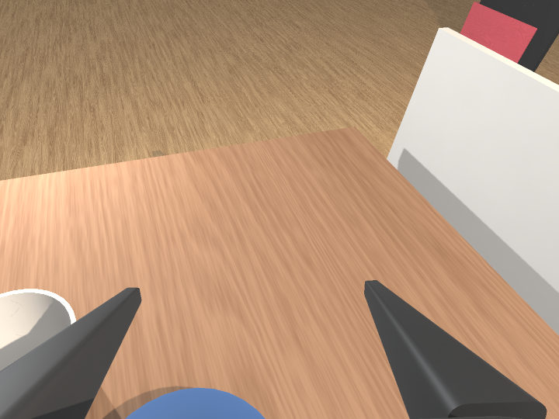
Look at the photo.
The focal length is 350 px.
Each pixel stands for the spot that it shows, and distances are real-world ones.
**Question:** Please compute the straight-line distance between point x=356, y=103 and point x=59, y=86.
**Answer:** A string stretched from point x=356, y=103 to point x=59, y=86 would measure 1.64 m.

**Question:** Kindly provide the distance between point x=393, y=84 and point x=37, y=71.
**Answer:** Point x=393, y=84 and point x=37, y=71 are 2.14 m apart.

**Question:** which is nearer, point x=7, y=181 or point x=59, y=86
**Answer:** Looking at point x=7, y=181 and point x=59, y=86, the camera sits closer to point x=7, y=181.

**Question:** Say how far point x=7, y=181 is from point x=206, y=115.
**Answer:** The 3D distance between point x=7, y=181 and point x=206, y=115 comes to 1.43 m.

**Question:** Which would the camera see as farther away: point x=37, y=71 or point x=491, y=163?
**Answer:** Of point x=37, y=71 and point x=491, y=163, the more remote from the camera is point x=37, y=71.

